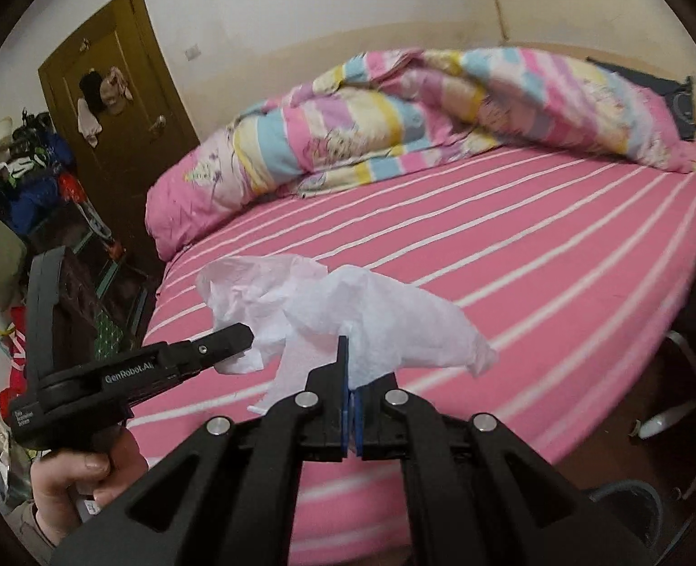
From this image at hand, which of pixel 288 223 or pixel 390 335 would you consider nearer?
pixel 390 335

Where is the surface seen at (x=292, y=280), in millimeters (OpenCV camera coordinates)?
(-33, -1, 161)

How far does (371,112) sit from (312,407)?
668mm

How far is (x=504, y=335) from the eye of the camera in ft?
0.834

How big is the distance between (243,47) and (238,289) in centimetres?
174.6

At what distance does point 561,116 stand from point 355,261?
23.71 inches

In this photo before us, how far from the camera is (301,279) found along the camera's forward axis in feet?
0.527

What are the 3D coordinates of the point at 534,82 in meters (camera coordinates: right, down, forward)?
(0.429, -0.457, 0.405)

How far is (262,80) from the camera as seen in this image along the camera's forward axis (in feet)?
4.184

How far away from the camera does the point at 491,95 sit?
1.576 feet

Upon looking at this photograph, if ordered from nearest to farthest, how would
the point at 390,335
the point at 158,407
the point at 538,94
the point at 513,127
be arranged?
the point at 390,335
the point at 158,407
the point at 538,94
the point at 513,127

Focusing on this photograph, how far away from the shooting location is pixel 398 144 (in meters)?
0.593

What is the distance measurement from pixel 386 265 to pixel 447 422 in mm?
323

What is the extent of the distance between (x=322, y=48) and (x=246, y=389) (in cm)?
180.8

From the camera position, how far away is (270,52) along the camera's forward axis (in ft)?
3.864

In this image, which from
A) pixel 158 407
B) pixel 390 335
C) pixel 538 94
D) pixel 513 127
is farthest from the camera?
pixel 513 127

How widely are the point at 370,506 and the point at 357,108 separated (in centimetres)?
74.4

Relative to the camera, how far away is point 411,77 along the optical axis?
0.515 meters

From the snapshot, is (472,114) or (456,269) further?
(472,114)

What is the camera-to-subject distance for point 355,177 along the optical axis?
593mm

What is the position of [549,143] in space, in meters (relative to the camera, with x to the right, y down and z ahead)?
(0.522, -0.358, 0.513)

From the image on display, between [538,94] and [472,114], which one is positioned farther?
[472,114]

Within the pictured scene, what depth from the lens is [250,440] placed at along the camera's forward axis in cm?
6.6
